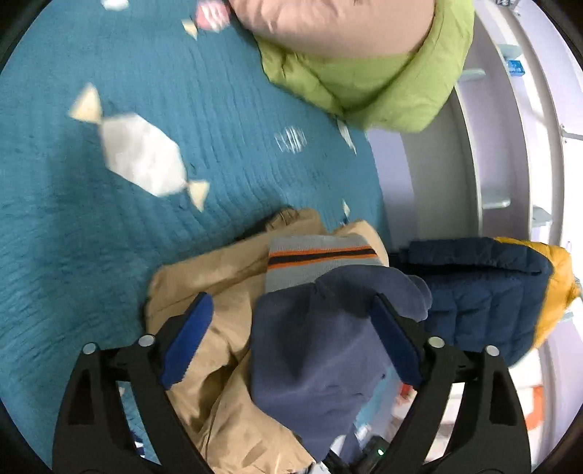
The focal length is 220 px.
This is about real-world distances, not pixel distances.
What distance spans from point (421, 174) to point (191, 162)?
2.620ft

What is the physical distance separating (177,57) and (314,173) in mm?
301

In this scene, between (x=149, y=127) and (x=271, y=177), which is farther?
(x=271, y=177)

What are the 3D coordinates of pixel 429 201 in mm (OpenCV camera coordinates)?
(532, -126, 742)

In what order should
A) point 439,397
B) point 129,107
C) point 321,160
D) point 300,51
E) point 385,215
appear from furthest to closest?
1. point 385,215
2. point 321,160
3. point 300,51
4. point 129,107
5. point 439,397

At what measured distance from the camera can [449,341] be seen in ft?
1.812

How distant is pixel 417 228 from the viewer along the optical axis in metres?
0.808

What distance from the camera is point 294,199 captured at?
34.0 cm

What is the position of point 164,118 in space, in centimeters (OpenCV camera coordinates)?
(-12.6, -11.5, 17.3)

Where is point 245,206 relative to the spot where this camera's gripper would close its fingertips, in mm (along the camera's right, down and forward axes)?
(-54, -67, 126)

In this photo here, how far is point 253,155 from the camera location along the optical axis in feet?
0.899

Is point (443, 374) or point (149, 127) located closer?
point (443, 374)

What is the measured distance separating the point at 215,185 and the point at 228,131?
75 mm

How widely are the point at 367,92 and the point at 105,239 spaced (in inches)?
17.55

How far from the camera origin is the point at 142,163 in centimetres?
15.5

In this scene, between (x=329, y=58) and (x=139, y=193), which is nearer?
(x=139, y=193)

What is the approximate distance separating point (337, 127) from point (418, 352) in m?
0.563

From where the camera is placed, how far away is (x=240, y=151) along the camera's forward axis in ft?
0.843

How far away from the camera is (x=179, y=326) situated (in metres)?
0.079

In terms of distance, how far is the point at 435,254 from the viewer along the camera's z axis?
51.3 cm

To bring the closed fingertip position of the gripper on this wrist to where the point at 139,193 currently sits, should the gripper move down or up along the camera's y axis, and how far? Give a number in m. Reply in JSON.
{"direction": "up", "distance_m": 0.069}

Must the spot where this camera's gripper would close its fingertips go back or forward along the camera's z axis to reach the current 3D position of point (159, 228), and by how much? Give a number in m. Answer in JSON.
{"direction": "forward", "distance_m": 0.036}

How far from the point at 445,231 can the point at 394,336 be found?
877mm

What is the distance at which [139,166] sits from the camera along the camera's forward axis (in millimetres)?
152

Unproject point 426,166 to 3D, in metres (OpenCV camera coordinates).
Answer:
(0.498, -0.250, 0.696)

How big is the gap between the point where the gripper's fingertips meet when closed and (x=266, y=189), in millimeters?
189

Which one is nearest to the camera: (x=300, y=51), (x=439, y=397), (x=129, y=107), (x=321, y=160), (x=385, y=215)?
(x=439, y=397)
